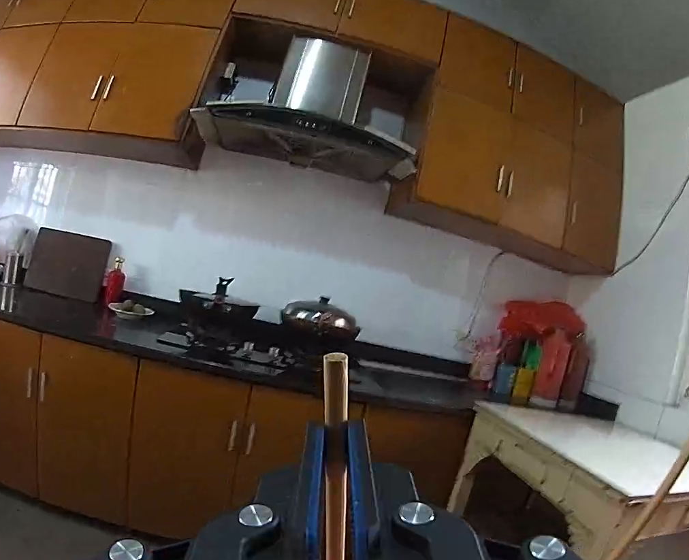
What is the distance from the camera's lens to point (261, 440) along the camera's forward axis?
1247 mm

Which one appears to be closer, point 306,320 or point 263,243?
point 306,320

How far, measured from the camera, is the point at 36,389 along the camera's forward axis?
1101 millimetres

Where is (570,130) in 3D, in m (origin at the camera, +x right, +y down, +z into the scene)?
(1.063, -0.733, 1.701)

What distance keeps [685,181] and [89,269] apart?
8.624ft

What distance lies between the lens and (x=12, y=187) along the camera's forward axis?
1584 mm

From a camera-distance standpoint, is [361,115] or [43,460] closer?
[43,460]

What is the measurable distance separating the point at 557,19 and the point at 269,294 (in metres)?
1.879

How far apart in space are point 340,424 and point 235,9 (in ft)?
5.966

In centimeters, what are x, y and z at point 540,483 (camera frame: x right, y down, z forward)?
(50.3, 50.0, 88.8)

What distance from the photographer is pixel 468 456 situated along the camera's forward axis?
1301 mm

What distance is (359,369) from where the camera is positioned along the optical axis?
1.651 m

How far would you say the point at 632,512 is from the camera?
0.600 metres

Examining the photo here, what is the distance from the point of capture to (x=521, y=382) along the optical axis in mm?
1773

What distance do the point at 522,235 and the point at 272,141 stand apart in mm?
1079

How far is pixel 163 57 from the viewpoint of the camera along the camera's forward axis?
1383 millimetres

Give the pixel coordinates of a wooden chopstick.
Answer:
[334,538]

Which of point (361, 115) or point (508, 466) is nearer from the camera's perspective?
point (508, 466)
